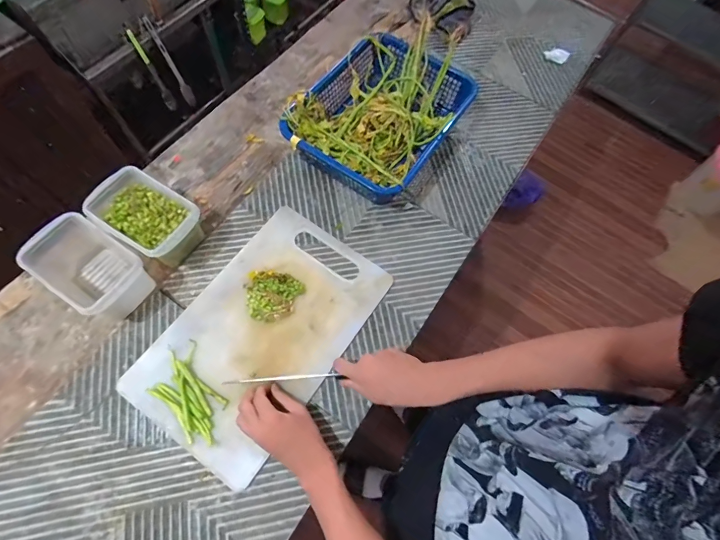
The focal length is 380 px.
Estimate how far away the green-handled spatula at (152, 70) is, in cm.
122.3
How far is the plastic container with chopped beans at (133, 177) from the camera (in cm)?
62.0
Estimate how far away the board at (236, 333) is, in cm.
60.7
